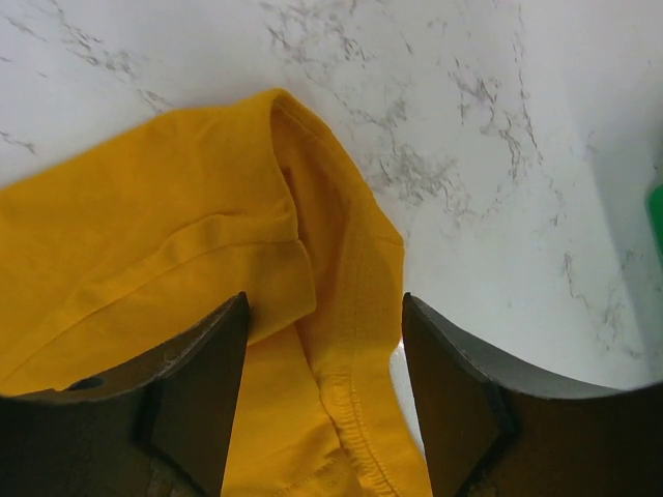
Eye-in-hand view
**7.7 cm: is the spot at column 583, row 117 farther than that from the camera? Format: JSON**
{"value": true}

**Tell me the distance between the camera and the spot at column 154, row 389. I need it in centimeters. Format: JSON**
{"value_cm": 7.2}

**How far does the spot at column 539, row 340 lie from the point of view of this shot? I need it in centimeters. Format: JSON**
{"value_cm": 18.7}

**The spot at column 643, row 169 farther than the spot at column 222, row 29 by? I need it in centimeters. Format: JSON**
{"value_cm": 2.5}

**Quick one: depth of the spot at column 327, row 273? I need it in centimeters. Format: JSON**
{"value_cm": 16.3}

